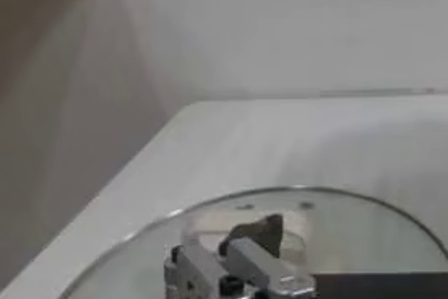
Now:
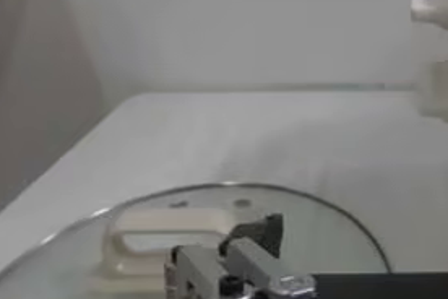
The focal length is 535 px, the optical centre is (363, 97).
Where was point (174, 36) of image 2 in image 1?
[230, 45]
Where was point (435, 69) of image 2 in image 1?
out of view
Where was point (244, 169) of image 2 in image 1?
[306, 174]
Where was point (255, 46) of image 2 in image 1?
[308, 52]
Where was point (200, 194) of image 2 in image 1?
[264, 197]
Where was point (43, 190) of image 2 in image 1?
[115, 194]
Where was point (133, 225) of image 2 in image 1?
[210, 225]
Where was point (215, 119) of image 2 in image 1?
[272, 124]
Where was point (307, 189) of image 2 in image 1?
[367, 191]
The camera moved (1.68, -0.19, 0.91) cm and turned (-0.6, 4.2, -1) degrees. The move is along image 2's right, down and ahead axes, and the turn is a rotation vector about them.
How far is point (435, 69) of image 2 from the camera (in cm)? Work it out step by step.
Match in image 1: out of view, so can't triangulate
Estimated depth ≈ 37.5 cm
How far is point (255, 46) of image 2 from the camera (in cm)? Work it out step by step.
Match in image 1: (308, 52)
Lens distortion: small
With the camera's turn undone = (308, 52) rotated by (0.6, -4.2, 1) degrees = (269, 45)
Disparity in x = 269 - 255 = 14 px
Pixels from centre = 269 - 363 = -94 px
Depth = (focal length × move right - pixels from centre × move ahead) / disparity = (535 × 1.68 - (-94) × 0.91) / 14 = (898.8 - (-85.54)) / 14 = 984.34 / 14 = 70.3 cm
